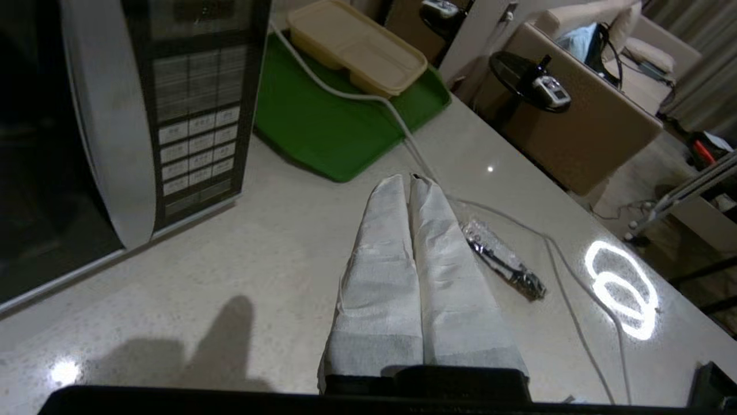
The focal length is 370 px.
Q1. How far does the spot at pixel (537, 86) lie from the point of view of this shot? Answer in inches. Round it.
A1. 51 in

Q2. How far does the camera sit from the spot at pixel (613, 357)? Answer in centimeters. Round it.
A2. 48 cm

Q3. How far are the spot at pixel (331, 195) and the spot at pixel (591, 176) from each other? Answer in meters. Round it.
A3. 1.50 m

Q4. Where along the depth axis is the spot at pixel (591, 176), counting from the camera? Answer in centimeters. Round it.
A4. 159 cm

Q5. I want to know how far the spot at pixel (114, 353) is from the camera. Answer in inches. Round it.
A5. 12 in

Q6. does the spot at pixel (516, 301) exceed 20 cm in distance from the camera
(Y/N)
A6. Y

